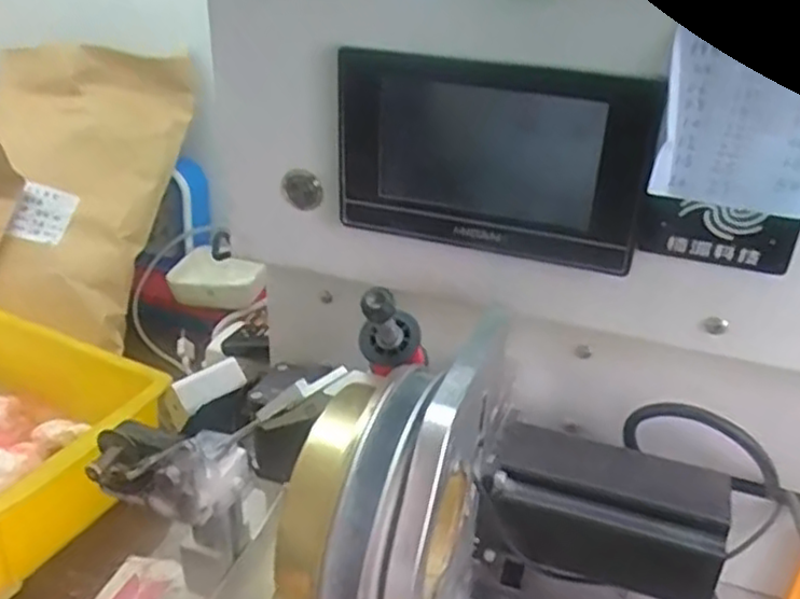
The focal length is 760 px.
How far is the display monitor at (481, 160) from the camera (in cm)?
32.7
